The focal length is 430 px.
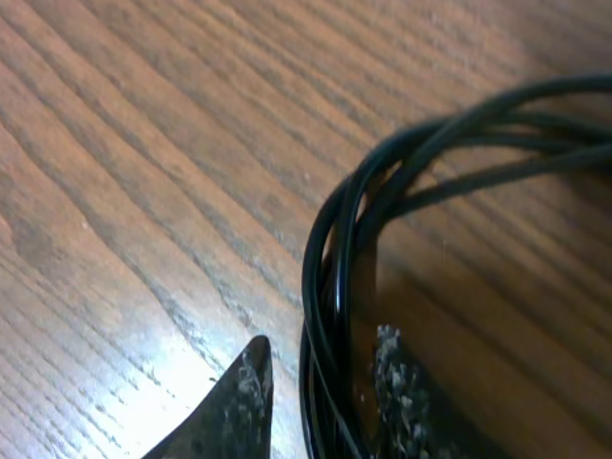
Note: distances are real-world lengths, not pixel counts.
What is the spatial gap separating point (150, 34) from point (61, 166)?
0.162ft

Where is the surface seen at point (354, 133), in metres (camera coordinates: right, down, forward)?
(0.014, -0.027, 0.119)

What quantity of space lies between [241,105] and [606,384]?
120 mm

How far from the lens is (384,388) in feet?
0.265

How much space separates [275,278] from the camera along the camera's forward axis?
0.385ft

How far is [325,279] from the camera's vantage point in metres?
0.112

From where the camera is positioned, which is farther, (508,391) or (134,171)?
(134,171)

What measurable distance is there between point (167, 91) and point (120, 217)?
0.133ft

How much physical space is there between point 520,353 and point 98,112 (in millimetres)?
138

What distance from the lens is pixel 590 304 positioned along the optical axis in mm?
104

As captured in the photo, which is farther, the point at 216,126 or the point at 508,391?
the point at 216,126

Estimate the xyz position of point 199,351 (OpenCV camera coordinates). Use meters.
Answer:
(-0.029, 0.034, 0.118)

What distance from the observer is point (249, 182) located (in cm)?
12.2

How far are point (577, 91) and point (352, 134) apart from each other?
0.060 meters

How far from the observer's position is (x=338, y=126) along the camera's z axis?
119 mm

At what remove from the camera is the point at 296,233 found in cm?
11.8

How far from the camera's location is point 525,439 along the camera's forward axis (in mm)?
103

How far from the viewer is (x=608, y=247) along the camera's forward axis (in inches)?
4.13

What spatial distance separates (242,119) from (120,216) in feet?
0.152

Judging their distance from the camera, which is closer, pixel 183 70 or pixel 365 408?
pixel 365 408

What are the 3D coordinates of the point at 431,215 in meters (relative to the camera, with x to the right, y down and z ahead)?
(0.033, -0.004, 0.113)
